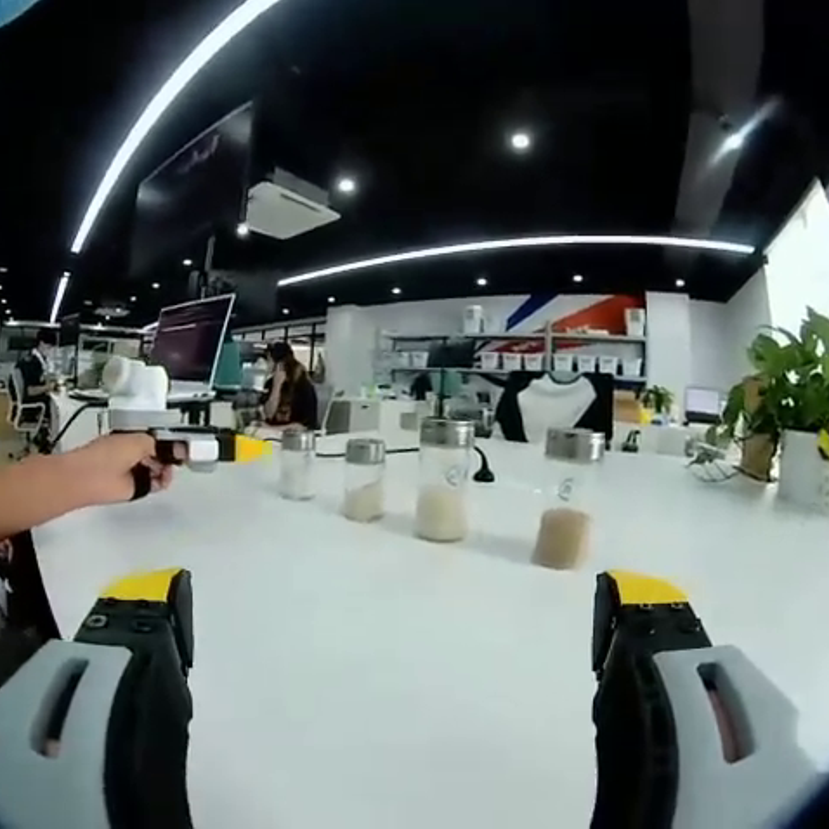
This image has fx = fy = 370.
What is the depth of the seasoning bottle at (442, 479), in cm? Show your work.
Actual size ≈ 4.6 cm
Edge pixels: (421, 479), (467, 481)
Size in pixels = √((467 − 421)² + (481 − 479)²) = 46 px
Distance = focal length × actual size ÷ size in pixels = 370 × 4.6 ÷ 46 = 37.0 cm
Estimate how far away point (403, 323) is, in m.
6.149
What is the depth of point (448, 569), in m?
0.289
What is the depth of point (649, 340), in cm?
405.1
